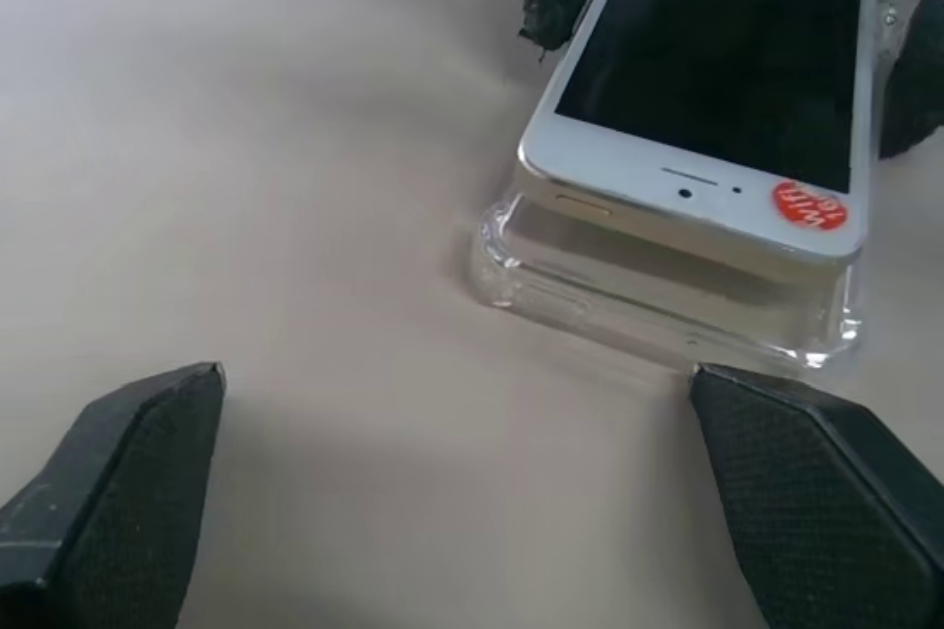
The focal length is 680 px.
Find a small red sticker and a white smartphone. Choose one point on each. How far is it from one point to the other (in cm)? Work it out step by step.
Small red sticker: at (809, 209), depth ≈ 10.1 cm
White smartphone: at (702, 120), depth ≈ 11.1 cm
Offset in the image plane ≈ 2.1 cm
Depth offset = 11.1 - 10.1 = 1.0 cm
Straight-line distance = √(offset in the image plane² + depth offset²) = √(2.1² + 1.0²) = 2.3 cm
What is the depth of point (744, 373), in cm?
9.0
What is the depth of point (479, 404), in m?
0.103
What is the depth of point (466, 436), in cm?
10.0
